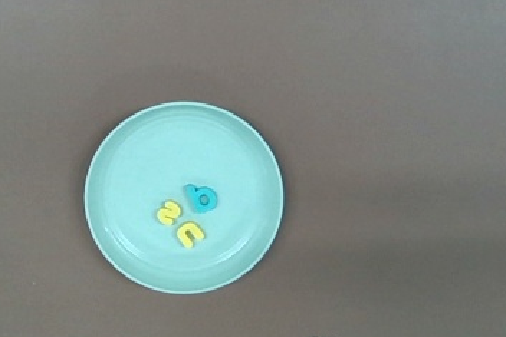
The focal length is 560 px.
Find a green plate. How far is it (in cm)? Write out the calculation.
Location: (140, 188)
Edge pixels: (84, 197), (283, 197)
Size in the image = 283 − 84 = 199 px
Real size ≈ 20.0 cm
Depth = focal length × real size / size in the image = 560 × 20.0 / 199 = 56.3 cm
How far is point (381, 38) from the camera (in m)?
0.553
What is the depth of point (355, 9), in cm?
54.9
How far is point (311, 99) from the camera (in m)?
0.564
